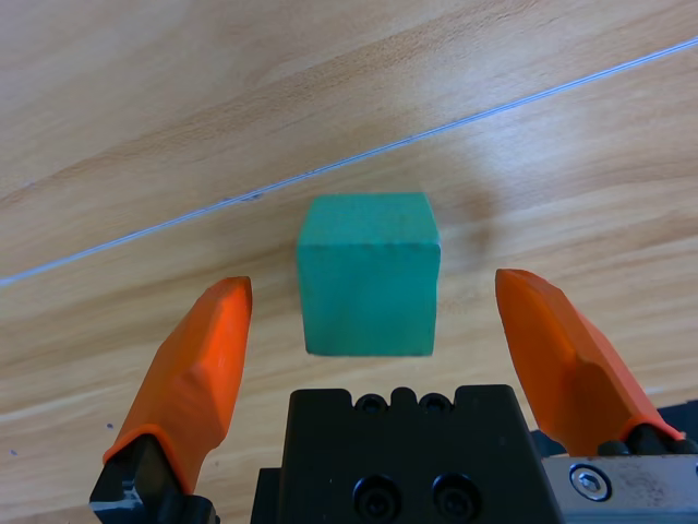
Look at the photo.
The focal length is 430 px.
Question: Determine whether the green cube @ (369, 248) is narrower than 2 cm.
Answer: No.

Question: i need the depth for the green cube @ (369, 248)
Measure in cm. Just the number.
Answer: 11.7

